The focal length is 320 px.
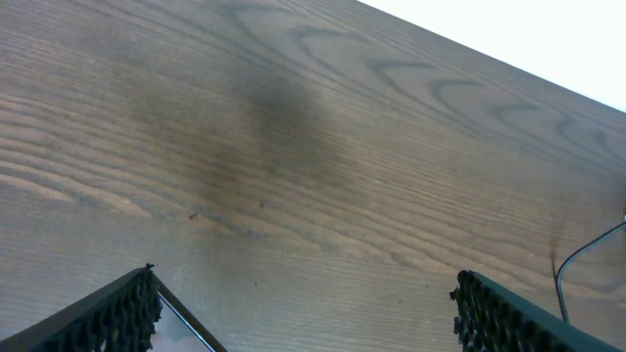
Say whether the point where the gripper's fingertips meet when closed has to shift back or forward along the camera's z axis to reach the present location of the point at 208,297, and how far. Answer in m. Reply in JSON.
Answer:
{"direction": "forward", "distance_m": 0.180}

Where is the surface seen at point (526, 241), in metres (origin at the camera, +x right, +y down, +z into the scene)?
(0.276, 0.084, 0.412)

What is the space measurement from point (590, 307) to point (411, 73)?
1.276ft

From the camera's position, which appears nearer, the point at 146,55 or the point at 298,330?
the point at 298,330

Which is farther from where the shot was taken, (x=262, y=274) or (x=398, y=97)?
(x=398, y=97)

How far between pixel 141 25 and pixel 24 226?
21.9 centimetres

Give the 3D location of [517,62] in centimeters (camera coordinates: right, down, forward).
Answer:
(33.0, -18.7, 51.4)

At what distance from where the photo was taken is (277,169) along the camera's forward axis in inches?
13.03

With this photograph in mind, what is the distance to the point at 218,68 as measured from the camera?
1.129 feet

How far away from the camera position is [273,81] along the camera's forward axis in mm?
361

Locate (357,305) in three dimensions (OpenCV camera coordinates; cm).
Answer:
(4.1, 12.8, 31.5)

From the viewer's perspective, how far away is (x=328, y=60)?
1.298ft

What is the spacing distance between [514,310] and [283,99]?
320 millimetres

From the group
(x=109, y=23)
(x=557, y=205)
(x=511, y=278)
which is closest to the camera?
(x=109, y=23)

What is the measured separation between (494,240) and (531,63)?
31.5 centimetres

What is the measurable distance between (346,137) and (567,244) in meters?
0.349

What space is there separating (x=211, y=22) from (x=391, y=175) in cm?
27.0

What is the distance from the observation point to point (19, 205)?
0.823ft

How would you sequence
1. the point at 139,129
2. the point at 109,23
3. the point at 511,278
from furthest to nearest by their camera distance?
the point at 511,278 → the point at 109,23 → the point at 139,129

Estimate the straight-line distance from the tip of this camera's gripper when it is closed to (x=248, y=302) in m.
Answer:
0.213

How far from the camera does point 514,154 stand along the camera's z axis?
0.455m

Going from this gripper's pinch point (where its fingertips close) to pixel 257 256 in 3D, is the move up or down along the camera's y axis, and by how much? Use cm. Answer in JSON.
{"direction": "down", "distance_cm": 4.1}

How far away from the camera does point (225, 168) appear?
0.314 metres

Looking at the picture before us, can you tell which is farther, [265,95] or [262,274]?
[265,95]

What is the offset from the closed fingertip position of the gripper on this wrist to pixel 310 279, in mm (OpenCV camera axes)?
(-4, 66, 213)

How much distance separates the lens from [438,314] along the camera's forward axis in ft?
1.116

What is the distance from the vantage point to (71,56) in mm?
299
